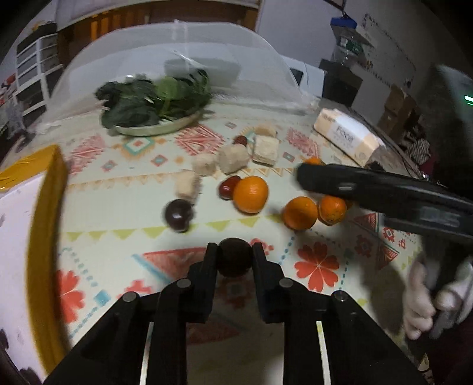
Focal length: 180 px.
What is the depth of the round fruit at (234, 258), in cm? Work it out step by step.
Real span ≈ 2.7 cm
Opposite edges: (234, 237), (234, 277)
Span in pixels = 277 - 237 = 40 px
Distance from the camera = focal length * real span / span in pixels = 180 * 2.7 / 40 = 12.2 cm
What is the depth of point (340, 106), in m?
0.61
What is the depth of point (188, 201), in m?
0.15
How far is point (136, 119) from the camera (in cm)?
20.6
